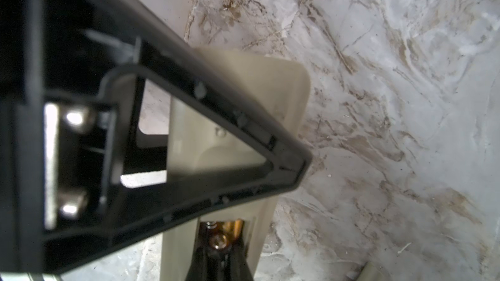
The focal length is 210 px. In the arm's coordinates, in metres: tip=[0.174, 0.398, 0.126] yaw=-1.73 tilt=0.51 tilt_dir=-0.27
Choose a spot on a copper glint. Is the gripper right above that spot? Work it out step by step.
Copper glint: pixel (236, 227)
Spot straight below the gripper: (216, 257)
Error right in the image ~ 0.009 m
Error up in the image ~ 0.015 m
Image right, in the arm's axes = (cos(yaw), sin(yaw)) = (cos(-1.73), sin(-1.73)) = (-0.159, -0.987)
Image up, in the arm's axes = (-sin(yaw), cos(yaw)) = (0.987, -0.159)
Move = error right * image right + error up * image up = 0.009 * (-0.159, -0.987) + 0.015 * (0.987, -0.159) = (0.013, -0.011) m
New position = tip + move = (0.174, 0.398) + (0.013, -0.011) = (0.187, 0.387) m
Length of the move = sqrt(0.013**2 + (-0.011)**2) = 0.017 m
Lined up (within 0.02 m)? 0.017 < 0.02, so yes
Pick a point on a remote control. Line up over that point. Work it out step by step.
Remote control: pixel (284, 94)
Spot straight below the gripper: (216, 257)
Error right in the image ~ 0.021 m
Error up in the image ~ 0.062 m
Image right, in the arm's axes = (cos(yaw), sin(yaw)) = (cos(-1.73), sin(-1.73)) = (-0.159, -0.987)
Image up, in the arm's axes = (-sin(yaw), cos(yaw)) = (0.987, -0.159)
Move = error right * image right + error up * image up = 0.021 * (-0.159, -0.987) + 0.062 * (0.987, -0.159) = (0.058, -0.031) m
New position = tip + move = (0.174, 0.398) + (0.058, -0.031) = (0.232, 0.367) m
Length of the move = sqrt(0.058**2 + (-0.031)**2) = 0.066 m
Lined up before the move (within 0.02 m)? 0.066 >= 0.02, so no
